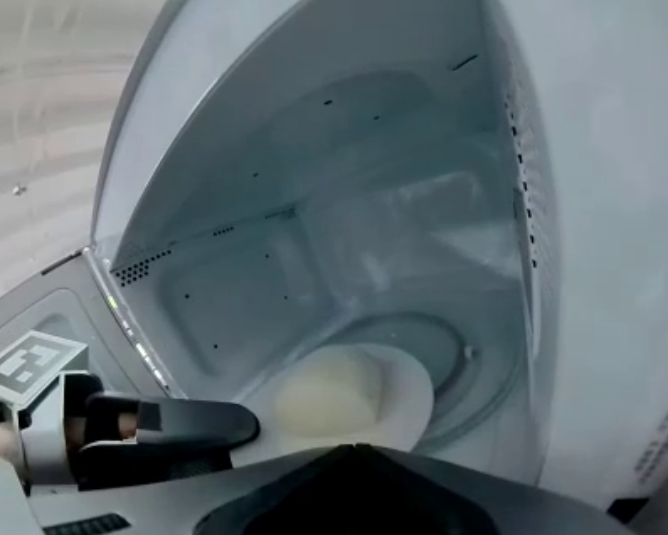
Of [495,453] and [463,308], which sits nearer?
[495,453]

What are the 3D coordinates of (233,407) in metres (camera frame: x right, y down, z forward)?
(-0.070, 0.092, 0.149)

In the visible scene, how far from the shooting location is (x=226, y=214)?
26.1 centimetres

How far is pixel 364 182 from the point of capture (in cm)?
32.3

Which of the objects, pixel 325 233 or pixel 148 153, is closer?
pixel 148 153

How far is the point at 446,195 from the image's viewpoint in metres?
0.279

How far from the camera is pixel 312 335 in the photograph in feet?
1.096

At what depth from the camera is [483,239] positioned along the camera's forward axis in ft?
0.889

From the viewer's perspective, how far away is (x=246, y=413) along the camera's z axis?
0.151 meters

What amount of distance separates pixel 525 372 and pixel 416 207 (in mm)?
226

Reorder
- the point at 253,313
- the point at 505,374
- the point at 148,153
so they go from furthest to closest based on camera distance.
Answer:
the point at 253,313 → the point at 505,374 → the point at 148,153

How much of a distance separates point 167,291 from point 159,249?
4.1 cm

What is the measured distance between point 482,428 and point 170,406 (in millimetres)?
189

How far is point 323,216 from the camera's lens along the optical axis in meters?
0.375

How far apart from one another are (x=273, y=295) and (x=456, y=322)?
23.1cm

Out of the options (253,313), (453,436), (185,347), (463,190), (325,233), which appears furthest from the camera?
(325,233)

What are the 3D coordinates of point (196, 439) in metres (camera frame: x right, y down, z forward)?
(-0.083, 0.095, 0.117)

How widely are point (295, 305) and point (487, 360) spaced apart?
0.263 meters

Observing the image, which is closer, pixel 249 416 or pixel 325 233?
pixel 249 416

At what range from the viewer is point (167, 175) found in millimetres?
91

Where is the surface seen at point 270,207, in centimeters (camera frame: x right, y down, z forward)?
(-8.2, -7.8, 33.1)

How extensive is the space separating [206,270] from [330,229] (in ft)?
0.604

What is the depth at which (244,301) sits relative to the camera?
11.83 inches
